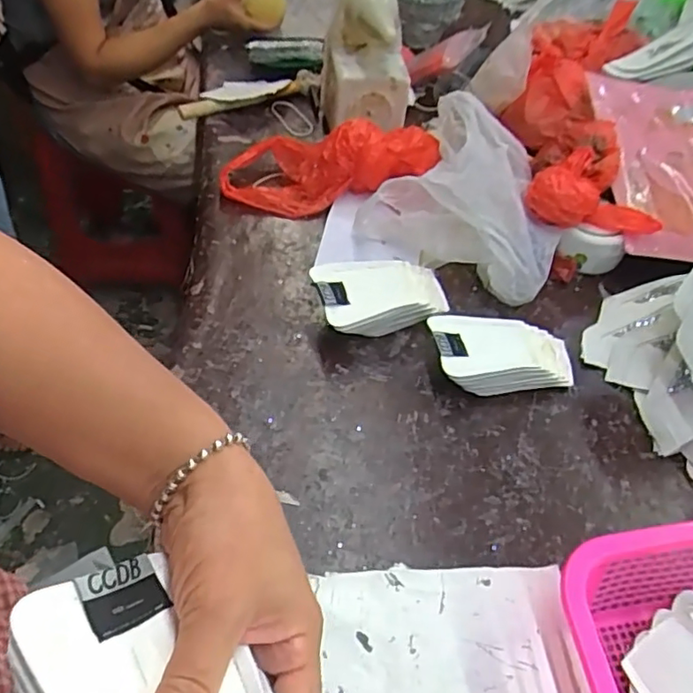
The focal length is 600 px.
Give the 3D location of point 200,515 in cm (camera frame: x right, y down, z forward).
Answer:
(-6.3, 7.3, 25.7)

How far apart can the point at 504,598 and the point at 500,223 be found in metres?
0.386

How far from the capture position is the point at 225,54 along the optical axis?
1074mm

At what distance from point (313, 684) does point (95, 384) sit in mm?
166

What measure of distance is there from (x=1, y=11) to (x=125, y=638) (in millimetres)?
1280

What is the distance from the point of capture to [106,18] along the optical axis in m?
1.135

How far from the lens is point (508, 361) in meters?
0.607

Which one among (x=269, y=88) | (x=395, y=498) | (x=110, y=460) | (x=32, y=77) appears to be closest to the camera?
(x=110, y=460)

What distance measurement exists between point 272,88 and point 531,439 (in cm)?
73.1

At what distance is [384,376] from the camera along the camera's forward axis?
64.7cm

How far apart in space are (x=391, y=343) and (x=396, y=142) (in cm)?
28.7

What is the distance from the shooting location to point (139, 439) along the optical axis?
276mm

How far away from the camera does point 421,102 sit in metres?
0.999

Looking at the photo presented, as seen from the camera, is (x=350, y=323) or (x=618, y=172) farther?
(x=618, y=172)

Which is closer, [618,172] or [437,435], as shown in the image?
[437,435]

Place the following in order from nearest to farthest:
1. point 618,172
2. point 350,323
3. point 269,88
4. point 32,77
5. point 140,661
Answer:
point 140,661, point 350,323, point 618,172, point 269,88, point 32,77

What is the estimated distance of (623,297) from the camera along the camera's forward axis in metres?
0.732

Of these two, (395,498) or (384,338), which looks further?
(384,338)

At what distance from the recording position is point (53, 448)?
0.946 feet

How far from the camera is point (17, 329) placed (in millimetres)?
272

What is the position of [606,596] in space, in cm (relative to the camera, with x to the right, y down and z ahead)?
(21.1, 20.2, 48.2)

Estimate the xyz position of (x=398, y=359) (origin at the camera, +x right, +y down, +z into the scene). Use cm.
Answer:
(5.8, 1.4, 66.7)

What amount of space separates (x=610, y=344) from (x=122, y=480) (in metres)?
0.571
